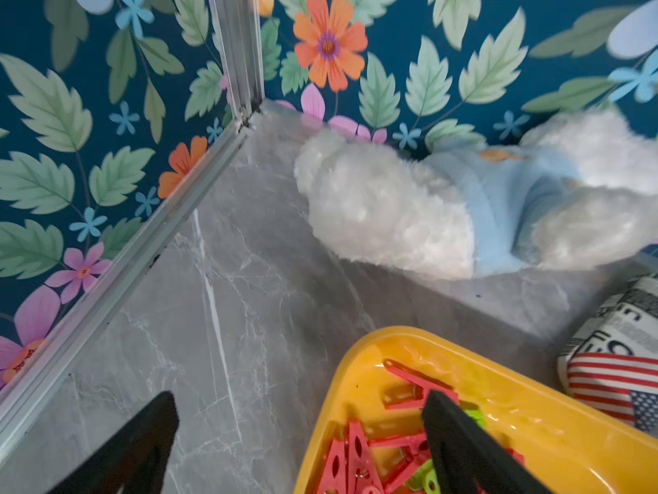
Input: What is the depth value of the plush toy near (415, 205)? Use inches. Answer in a sentence.
Output: In this image, the depth of the plush toy near (415, 205) is roughly 7.2 inches.
Input: In this picture, how far from the camera is the spot at pixel (336, 30)? Use inches. Answer in a sentence.
Output: In camera coordinates, the spot at pixel (336, 30) has a depth of 11.2 inches.
Input: Along the viewing direction, how far away is the spot at pixel (410, 216)? Use inches. Answer in a sentence.
Output: In camera coordinates, the spot at pixel (410, 216) has a depth of 7.2 inches.
Input: distance camera the yellow storage box near (543, 411)
Use inches. Answer in a sentence.
Output: The range from the camera to the yellow storage box near (543, 411) is 7.9 inches.
Input: Pick the nearer of the spot at pixel (158, 319) and the spot at pixel (532, 388). Answer in a sentence.
Output: Of the spot at pixel (532, 388) and the spot at pixel (158, 319), the one nearer the lens is the spot at pixel (532, 388).
Input: The plush toy near (415, 205) is how far from the yellow storage box near (543, 411)? Use inches. Answer in a sentence.
Output: The yellow storage box near (543, 411) and the plush toy near (415, 205) sit about 6.3 inches from each other.
